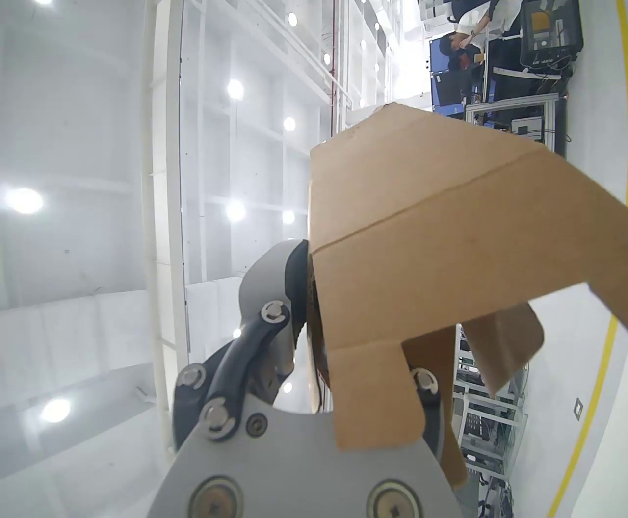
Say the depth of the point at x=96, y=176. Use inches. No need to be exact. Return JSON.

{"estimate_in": 115}

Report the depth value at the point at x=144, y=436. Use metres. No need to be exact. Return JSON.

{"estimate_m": 3.69}

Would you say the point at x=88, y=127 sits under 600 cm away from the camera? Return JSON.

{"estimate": true}

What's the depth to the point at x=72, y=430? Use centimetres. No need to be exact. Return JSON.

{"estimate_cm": 299}

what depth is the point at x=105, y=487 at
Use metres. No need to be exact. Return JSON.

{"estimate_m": 2.99}

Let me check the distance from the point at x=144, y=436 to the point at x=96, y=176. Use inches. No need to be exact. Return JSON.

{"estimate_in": 162}

